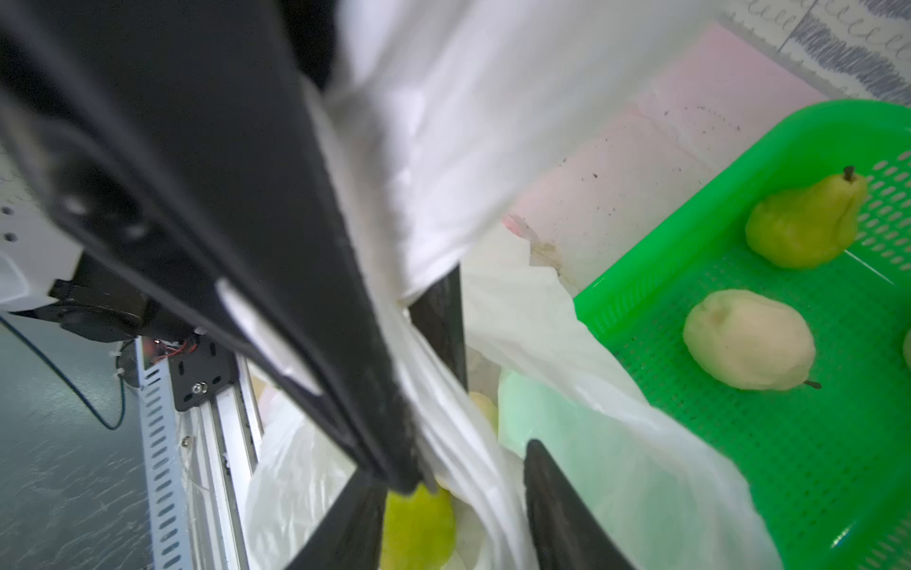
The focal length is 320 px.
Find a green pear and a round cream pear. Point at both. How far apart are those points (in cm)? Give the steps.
Green pear: at (803, 222), depth ~ 25.4 cm
Round cream pear: at (748, 340), depth ~ 22.7 cm
Offset across the image ~ 10.8 cm
Depth offset = 25.4 - 22.7 = 2.7 cm
Straight-line distance = sqrt(offset across the image**2 + depth offset**2) = sqrt(10.8**2 + 2.7**2) = 11.1 cm
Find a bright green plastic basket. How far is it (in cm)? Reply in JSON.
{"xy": [641, 276], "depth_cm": 24.5}
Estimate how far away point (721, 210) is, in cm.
25.5
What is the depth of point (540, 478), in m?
0.079
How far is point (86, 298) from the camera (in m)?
0.269
